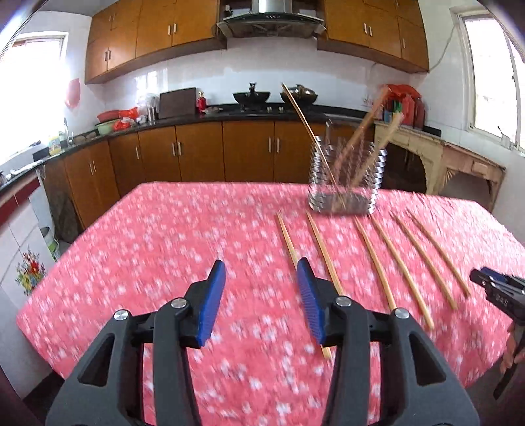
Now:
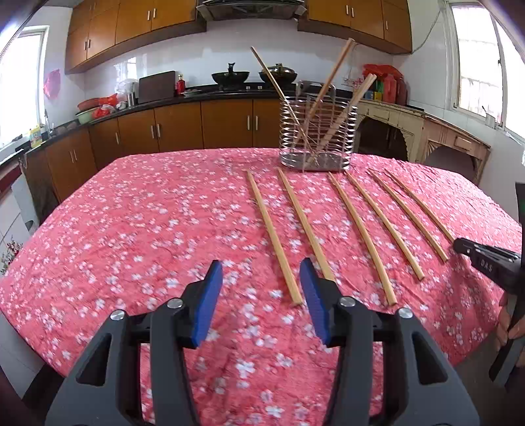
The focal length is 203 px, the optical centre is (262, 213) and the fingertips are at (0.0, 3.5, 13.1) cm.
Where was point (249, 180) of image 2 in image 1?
[280, 226]
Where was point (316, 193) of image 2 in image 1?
[343, 243]
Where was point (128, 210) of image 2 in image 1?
[160, 252]
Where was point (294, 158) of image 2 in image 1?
[322, 199]
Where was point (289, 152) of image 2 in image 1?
[317, 192]
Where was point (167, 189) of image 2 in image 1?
[199, 232]
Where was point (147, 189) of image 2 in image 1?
[177, 229]
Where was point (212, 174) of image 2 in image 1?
[243, 216]
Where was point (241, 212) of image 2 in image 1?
[276, 265]
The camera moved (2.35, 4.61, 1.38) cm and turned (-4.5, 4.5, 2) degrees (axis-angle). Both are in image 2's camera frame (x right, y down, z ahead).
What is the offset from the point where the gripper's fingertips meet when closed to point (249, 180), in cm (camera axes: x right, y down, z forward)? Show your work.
Same point in image 1: (280, 226)
Lens distortion: small
Corrected for the turn = (280, 226) rotated by (4.5, -4.5, -2) degrees = (264, 210)
Shift in y = 210 - 180 = 30 px
Pixels from centre = 210 - 213 = -3 px
Depth = (focal length × move down - pixels from centre × move ahead) / shift = (203 × 4.61 - (-3) × 1.38) / 30 = (935.83 - (-4.14)) / 30 = 939.97 / 30 = 31.3 cm
Right of the camera = (x - centre x) × depth / focal length = (249 - 262) × 31.3 / 203 = -2.0 cm
Down from the camera = (y - centre y) × depth / focal length = (180 - 213) × 31.3 / 203 = -5.1 cm
From the fingertips = (right, down, depth) - fingertips = (-2.0, -5.1, 31.3) - (0.0, 3.5, 13.1) = (-2.0, -8.6, 18.2) cm
Would closing now pinch that exact spot? no
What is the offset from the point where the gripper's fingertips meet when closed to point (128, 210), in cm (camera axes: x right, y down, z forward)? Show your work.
Same point in image 1: (160, 252)
Lens distortion: too large to triangulate
Depth by eye ≈ 23.8 cm
Right of the camera ≈ -18.6 cm
Down from the camera ≈ -0.4 cm
From the fingertips = (right, down, depth) - fingertips = (-18.6, -0.4, 23.8) - (0.0, 3.5, 13.1) = (-18.6, -3.9, 10.7) cm
Would closing now pinch that exact spot? no
